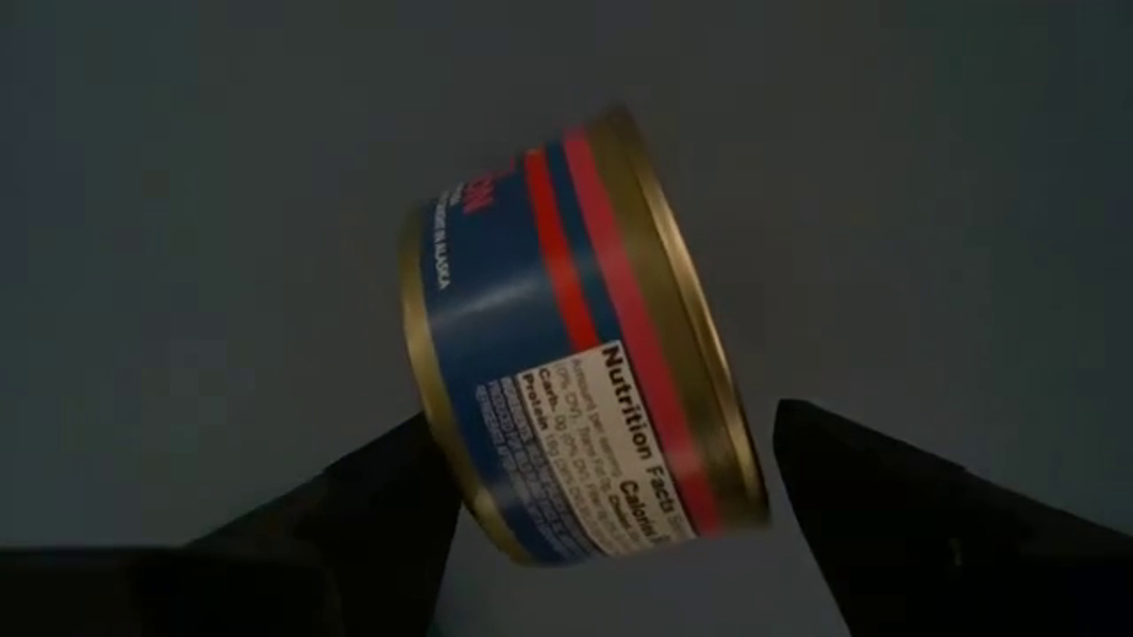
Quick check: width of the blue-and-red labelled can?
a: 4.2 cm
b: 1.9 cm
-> a
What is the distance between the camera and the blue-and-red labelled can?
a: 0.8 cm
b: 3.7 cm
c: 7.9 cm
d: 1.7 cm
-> c
